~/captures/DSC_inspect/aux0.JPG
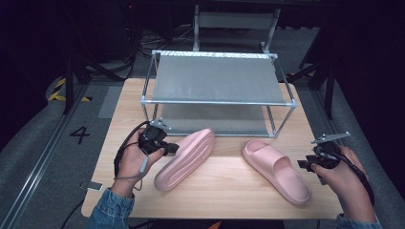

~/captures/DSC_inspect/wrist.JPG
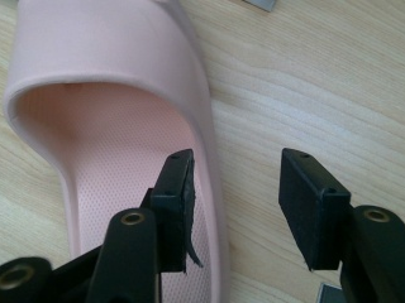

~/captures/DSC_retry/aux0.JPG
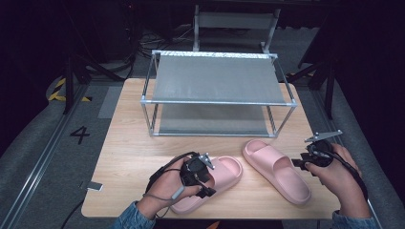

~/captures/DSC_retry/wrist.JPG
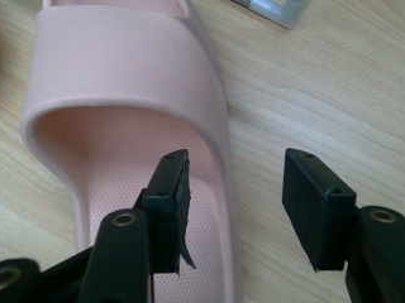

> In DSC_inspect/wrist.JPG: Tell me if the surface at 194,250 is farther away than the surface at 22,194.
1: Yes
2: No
2
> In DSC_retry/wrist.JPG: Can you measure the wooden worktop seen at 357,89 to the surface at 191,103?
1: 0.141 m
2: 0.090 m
1
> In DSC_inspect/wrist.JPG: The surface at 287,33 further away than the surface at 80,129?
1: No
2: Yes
2
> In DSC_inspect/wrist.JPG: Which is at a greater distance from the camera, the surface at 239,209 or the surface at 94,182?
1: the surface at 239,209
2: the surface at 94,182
1
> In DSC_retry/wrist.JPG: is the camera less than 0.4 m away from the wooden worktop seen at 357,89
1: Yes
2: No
1
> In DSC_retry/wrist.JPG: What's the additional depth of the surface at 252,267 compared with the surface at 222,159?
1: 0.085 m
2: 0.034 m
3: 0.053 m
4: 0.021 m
2
